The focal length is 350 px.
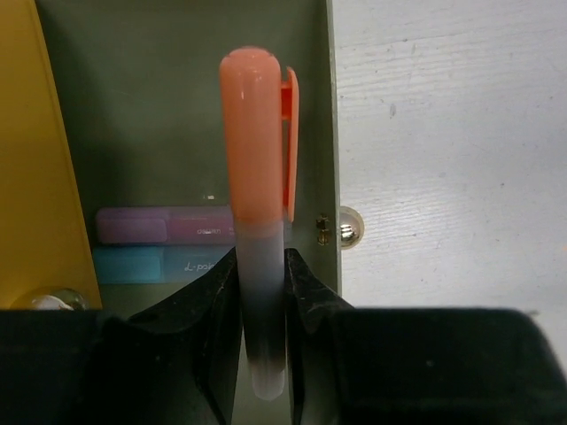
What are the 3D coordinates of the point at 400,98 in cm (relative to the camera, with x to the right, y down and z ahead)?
(7.7, -7.2, 21.4)

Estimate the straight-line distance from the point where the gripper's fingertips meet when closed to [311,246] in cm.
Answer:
8.4

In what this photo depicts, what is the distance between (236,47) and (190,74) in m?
0.031

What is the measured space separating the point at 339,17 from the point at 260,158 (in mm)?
156

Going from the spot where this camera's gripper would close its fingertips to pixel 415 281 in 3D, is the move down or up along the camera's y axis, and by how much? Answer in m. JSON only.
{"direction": "down", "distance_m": 0.029}

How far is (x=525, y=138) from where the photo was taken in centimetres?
21.8

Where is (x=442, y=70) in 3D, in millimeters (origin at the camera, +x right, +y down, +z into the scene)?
(101, -88, 209)

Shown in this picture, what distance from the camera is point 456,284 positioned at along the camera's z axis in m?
0.245

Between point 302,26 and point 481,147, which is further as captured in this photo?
point 481,147

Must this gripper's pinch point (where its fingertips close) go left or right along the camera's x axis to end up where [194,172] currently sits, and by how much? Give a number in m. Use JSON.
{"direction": "left", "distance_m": 0.044}

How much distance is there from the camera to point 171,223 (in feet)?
0.662

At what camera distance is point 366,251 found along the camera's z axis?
240mm

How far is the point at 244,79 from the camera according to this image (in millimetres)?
83

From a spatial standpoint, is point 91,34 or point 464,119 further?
point 464,119

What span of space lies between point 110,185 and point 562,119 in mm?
281

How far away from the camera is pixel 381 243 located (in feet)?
0.783

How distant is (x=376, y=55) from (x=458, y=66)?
0.051 m

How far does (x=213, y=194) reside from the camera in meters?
0.213

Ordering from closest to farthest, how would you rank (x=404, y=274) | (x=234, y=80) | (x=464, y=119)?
(x=234, y=80), (x=464, y=119), (x=404, y=274)

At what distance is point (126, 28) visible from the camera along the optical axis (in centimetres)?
19.3

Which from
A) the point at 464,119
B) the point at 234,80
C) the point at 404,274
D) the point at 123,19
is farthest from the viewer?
the point at 404,274

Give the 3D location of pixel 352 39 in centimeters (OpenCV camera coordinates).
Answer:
(4.5, -10.5, 20.6)

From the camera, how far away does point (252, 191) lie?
9.7 cm

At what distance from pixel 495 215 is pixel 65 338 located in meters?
0.257

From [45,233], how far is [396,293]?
216 millimetres

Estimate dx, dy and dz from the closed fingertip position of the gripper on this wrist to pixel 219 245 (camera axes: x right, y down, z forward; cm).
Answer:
(-2.9, 0.1, 5.7)
